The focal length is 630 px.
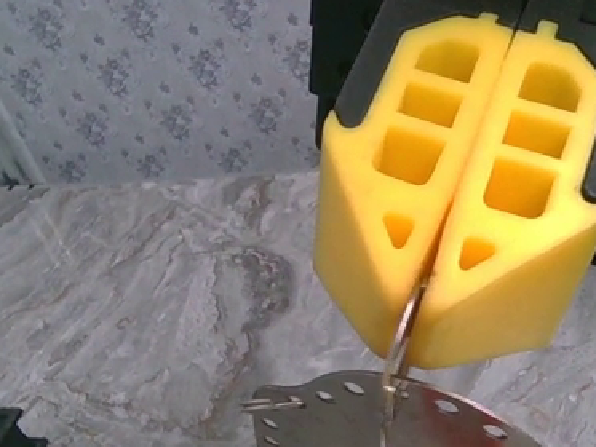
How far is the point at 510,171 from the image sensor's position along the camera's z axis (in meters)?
0.101

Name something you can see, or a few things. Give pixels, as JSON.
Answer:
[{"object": "keyring", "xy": [401, 337]}]

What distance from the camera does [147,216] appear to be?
720mm

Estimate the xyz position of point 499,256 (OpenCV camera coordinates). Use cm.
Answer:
(3.0, 0.5, 9.2)

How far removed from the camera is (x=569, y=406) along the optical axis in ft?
1.361

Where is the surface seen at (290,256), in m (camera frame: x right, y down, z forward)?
(-0.006, 0.032, 0.614)

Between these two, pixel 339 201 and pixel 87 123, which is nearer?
pixel 339 201

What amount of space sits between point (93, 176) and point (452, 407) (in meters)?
0.862

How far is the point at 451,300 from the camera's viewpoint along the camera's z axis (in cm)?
8.9

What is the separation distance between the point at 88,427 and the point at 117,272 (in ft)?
0.618

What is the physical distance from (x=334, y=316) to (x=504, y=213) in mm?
448

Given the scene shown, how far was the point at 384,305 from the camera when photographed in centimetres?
9.4

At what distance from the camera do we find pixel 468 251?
9.6cm

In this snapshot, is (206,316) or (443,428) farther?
(206,316)

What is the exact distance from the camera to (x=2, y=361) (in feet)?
1.893

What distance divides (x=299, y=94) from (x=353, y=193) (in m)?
0.684

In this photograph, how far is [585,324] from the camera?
46.8 centimetres

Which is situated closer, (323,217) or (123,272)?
(323,217)
